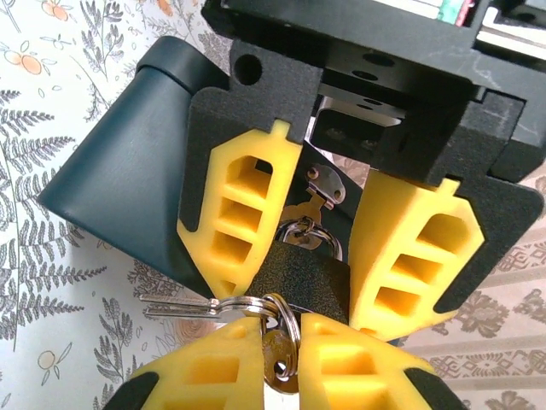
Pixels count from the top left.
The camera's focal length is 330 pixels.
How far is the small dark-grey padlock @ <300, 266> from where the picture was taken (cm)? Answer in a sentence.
The distance from the camera to the small dark-grey padlock @ <300, 266> is 10.1 centimeters.
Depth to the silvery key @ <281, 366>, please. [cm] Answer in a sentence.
The z-distance from the camera to the silvery key @ <281, 366> is 8.1 centimeters.
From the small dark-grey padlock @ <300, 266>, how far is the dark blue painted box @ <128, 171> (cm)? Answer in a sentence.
The vector from the small dark-grey padlock @ <300, 266> to the dark blue painted box @ <128, 171> has a length of 6.1 centimeters.
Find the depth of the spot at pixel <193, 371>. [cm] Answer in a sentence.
The estimated depth of the spot at pixel <193, 371> from the camera is 6.6 centimeters.
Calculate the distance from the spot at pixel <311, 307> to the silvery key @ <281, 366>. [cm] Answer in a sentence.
The segment joining the spot at pixel <311, 307> and the silvery key @ <281, 366> has a length of 1.9 centimeters.
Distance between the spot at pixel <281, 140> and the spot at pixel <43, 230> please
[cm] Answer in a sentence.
The actual distance between the spot at pixel <281, 140> and the spot at pixel <43, 230> is close to 18.2 centimeters.
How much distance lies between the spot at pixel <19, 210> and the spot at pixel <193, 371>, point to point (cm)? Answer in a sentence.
Measured in 3D, the distance from the spot at pixel <19, 210> to the spot at pixel <193, 371> is 17.4 centimeters.
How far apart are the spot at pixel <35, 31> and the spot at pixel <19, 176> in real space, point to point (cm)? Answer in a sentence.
From the spot at pixel <35, 31> to the spot at pixel <19, 176> it is 10.8 centimeters.
